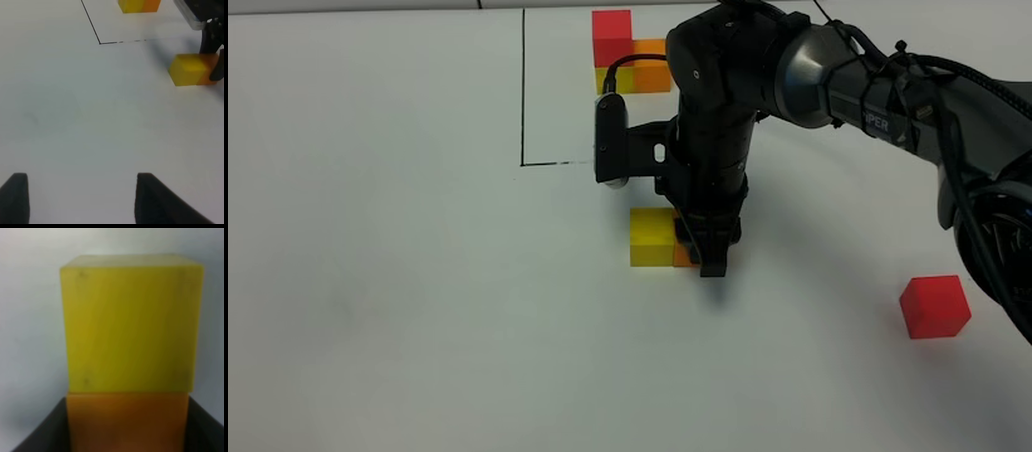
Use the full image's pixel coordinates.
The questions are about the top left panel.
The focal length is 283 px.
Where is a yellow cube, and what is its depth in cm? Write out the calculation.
Position in the image: (189, 70)
Edges: (193, 53), (194, 85)
Apparent span = √((194 - 193)² + (85 - 53)²) = 32 px
Actual span ≈ 5.2 cm
Distance from the camera = focal length × actual span / apparent span = 283 × 5.2 / 32 = 46.0 cm
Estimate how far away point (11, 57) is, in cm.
50.6
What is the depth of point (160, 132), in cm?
42.6
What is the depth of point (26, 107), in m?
0.44
